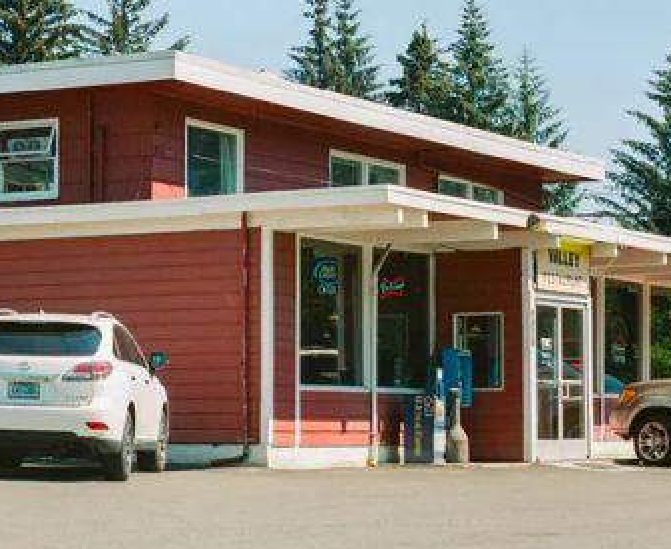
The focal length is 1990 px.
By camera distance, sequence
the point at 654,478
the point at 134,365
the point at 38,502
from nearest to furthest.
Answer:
the point at 38,502, the point at 134,365, the point at 654,478

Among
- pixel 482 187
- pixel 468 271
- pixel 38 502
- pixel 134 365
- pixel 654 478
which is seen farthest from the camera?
pixel 482 187

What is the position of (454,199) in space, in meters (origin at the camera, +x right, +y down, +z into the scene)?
(1.57, -0.98, 26.26)

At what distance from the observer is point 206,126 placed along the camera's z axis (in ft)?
95.9

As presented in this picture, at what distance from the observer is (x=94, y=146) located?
93.1 ft

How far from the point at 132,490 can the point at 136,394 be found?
6.51ft

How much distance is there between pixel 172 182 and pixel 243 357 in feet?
13.1

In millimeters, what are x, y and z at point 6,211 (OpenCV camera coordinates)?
(-4484, -851, 26902)

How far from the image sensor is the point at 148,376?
873 inches

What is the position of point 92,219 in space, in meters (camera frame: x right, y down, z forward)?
(-3.22, -0.72, 26.21)

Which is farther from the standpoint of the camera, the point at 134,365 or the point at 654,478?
the point at 654,478

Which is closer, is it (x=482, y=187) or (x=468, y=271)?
(x=468, y=271)

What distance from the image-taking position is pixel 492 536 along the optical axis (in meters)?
15.5

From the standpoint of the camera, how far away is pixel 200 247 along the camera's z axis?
84.3 ft

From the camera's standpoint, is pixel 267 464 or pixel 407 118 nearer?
pixel 267 464

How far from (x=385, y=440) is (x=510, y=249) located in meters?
3.90

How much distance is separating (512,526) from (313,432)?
9990mm

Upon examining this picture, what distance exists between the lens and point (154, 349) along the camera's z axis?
85.3 feet

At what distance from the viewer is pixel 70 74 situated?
92.4ft

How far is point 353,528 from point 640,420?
14079 millimetres

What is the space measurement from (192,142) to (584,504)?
11157mm

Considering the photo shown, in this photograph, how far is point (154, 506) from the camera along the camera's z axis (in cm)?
1734

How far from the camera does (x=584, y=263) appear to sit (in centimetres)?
3208
